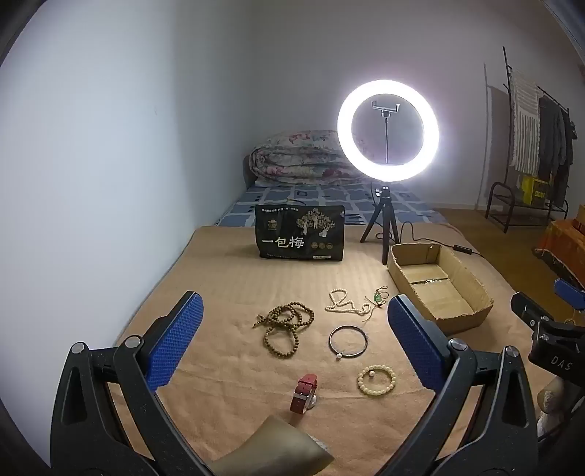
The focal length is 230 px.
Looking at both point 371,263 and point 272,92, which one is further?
point 272,92

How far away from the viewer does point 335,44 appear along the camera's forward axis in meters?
1.247

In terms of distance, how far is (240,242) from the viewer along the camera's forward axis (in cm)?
69.6

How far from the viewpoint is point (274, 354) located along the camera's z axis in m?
0.338

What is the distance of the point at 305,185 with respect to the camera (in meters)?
1.325

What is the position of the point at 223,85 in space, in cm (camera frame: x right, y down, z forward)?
(-33.2, -69.2, 87.3)

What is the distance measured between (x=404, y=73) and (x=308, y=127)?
3.116 ft

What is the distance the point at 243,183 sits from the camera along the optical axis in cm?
129.0

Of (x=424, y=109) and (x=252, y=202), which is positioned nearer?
(x=424, y=109)

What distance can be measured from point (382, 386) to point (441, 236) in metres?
0.602

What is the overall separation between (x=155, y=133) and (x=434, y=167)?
6.642ft

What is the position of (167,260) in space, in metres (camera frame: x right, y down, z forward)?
(-0.359, 0.085, 0.569)

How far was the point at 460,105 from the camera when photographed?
1.348 meters

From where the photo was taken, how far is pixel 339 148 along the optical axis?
3.925 ft

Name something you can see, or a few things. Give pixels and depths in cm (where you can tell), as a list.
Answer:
- red-strap watch (304, 394): 23.0 cm
- green pendant (378, 298): 44.4 cm
- dark bangle (347, 341)
- black snack bag (300, 232): 58.3 cm
- cream bead bracelet (376, 379)
- cream bead necklace (342, 301)

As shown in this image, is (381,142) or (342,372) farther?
(381,142)

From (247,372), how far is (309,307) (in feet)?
0.613

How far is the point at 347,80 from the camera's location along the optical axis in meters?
1.380
